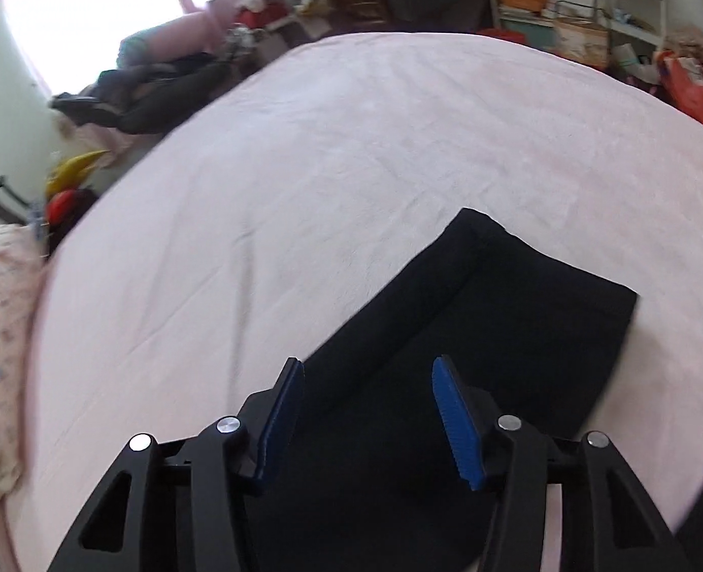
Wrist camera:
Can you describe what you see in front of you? A piece of black cloth lies on a broad surface covered with a pale pinkish-white sheet, and my two gripper fingers with blue pads reach over it. In the blurry background there is a bright window at the upper left, with a dark heap and assorted clutter around the edges of the room.
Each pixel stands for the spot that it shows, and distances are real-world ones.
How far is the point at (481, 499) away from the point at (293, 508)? It comes to 94 millimetres.
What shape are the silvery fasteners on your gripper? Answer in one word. Round
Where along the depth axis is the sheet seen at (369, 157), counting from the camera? 298 millimetres, roughly.
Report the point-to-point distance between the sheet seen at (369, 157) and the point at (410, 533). Around 308 millimetres, point to point.
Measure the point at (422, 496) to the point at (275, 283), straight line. Close to 184 millimetres.
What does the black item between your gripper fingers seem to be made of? It seems to be made of fabric.
